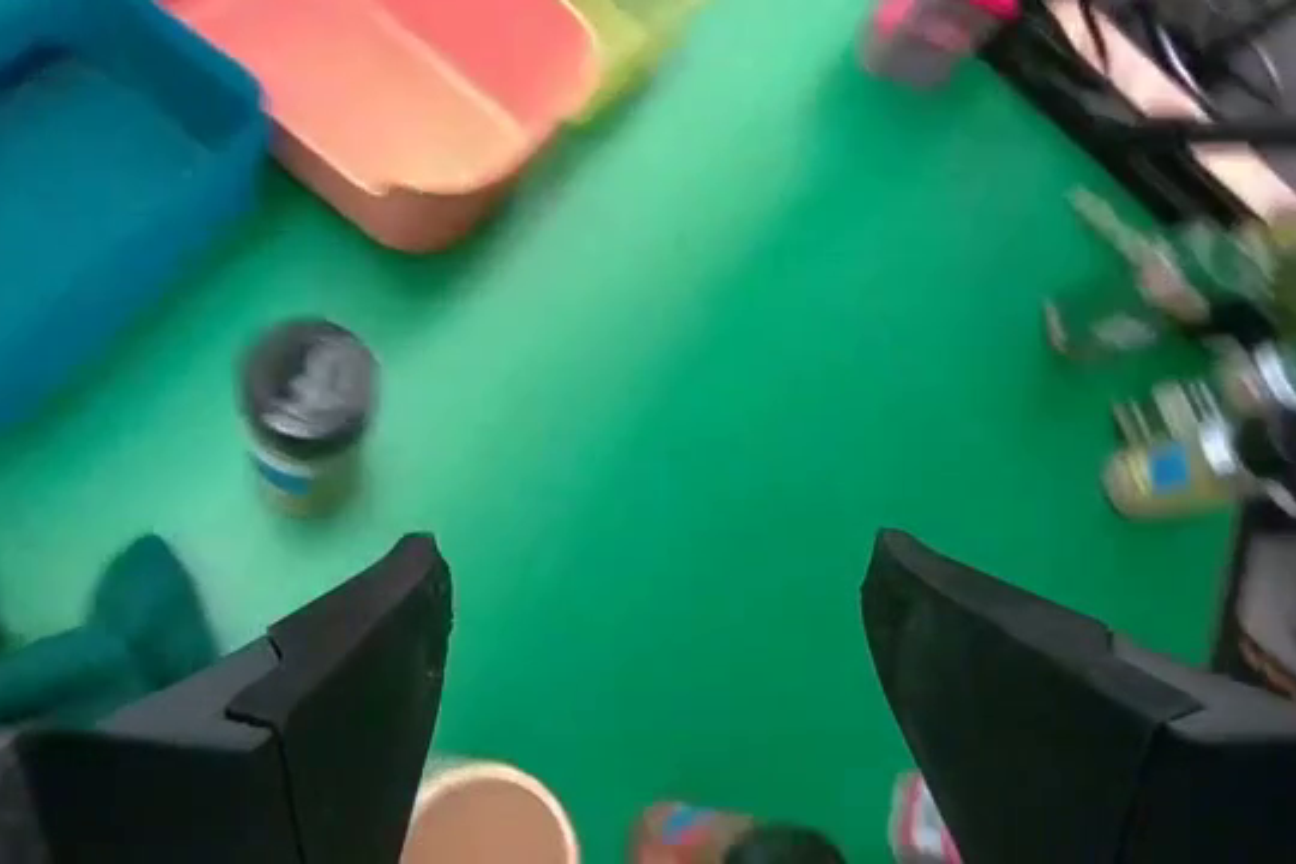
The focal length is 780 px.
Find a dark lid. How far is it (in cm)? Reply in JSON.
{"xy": [306, 380], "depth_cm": 25.6}
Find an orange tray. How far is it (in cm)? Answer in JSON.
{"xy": [423, 87], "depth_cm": 42.9}
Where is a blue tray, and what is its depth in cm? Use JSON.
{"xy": [39, 128], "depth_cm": 35.1}
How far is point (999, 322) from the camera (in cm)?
53.5
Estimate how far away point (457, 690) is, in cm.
34.1
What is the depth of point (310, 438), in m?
0.252
